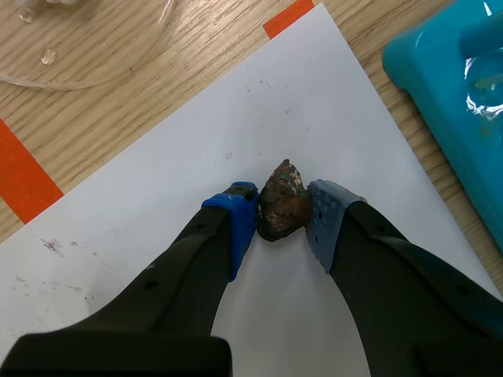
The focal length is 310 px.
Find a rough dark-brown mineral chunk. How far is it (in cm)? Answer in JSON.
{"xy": [284, 198], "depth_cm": 12.1}
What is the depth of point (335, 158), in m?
0.116
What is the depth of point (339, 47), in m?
0.110
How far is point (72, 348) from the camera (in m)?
0.049
